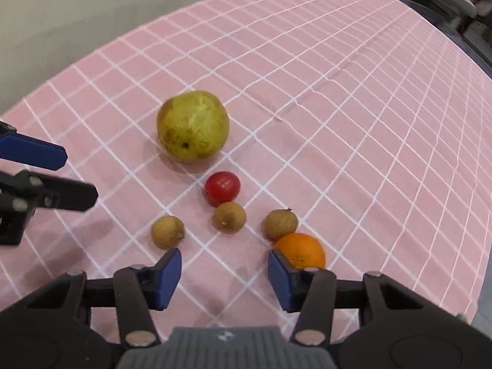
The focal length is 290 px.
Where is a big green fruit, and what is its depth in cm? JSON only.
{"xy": [193, 126], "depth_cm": 21.9}
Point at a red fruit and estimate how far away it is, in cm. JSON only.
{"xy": [221, 187], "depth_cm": 23.8}
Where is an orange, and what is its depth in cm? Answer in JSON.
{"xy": [302, 250], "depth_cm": 20.4}
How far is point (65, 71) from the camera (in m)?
0.307
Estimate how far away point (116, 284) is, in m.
0.084
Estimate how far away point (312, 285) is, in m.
0.086
